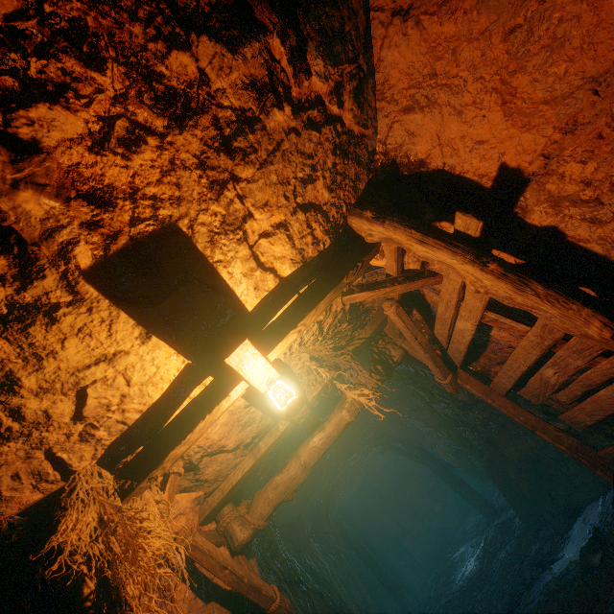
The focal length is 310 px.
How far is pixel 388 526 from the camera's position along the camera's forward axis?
1536 cm

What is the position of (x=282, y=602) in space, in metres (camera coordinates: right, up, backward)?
(-0.32, -3.80, -3.95)

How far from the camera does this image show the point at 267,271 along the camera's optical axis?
3.15 m

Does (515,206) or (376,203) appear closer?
(515,206)

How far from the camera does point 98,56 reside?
141cm

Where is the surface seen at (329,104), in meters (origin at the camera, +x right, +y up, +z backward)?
(0.20, 1.76, -2.66)

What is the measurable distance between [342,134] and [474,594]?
1081cm

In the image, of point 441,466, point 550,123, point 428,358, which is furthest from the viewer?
point 441,466

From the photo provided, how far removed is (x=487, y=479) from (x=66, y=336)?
1251 cm

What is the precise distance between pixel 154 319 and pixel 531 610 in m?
7.24

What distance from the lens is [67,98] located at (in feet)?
4.65

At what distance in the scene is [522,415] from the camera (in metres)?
4.29

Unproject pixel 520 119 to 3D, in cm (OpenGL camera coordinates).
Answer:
(167, 147, -241)

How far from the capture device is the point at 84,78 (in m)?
1.42

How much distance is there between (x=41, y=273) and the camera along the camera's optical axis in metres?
1.76

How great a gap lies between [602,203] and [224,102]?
2.73m

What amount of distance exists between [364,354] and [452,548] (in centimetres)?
1159

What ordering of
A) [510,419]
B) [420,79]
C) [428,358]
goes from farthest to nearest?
[510,419] > [428,358] > [420,79]

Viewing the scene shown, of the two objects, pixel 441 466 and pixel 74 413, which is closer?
pixel 74 413

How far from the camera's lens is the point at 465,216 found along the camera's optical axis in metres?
2.72

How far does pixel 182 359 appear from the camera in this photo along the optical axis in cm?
300

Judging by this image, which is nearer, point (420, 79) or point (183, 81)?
point (183, 81)

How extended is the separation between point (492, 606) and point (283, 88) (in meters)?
10.1
